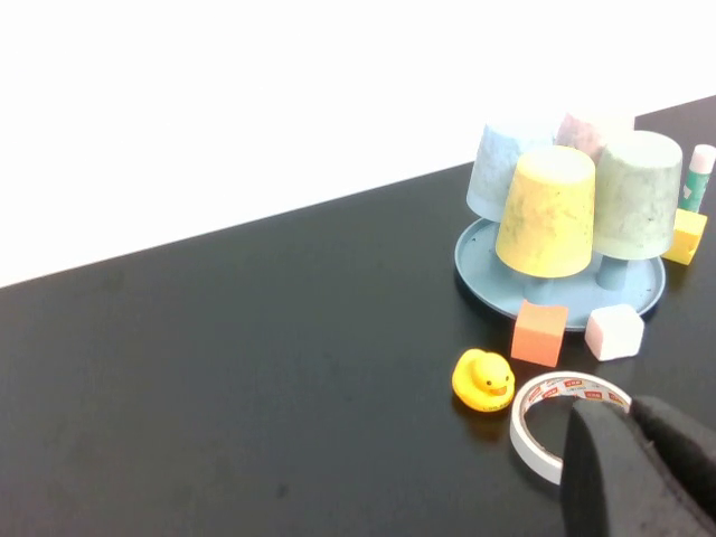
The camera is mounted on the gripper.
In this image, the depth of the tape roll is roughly 53.1 cm.
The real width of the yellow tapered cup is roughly 7.1 cm.
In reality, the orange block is 3.8 cm wide.
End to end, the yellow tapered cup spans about 10.8 cm.
